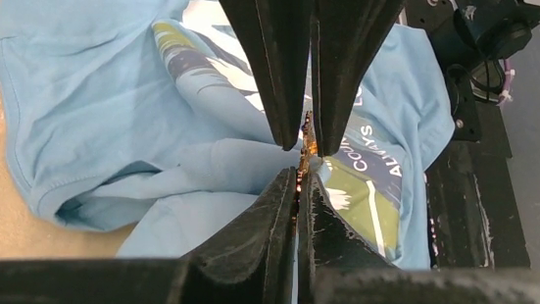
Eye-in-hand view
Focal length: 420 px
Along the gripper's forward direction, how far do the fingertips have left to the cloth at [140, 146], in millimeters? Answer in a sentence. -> The remaining forward travel before the fingers are even with the cloth at [140, 146] is 113 millimeters.
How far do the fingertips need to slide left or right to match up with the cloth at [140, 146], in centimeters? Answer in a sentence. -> The off-center distance of the cloth at [140, 146] from the gripper centerline is 13.0 centimeters left.
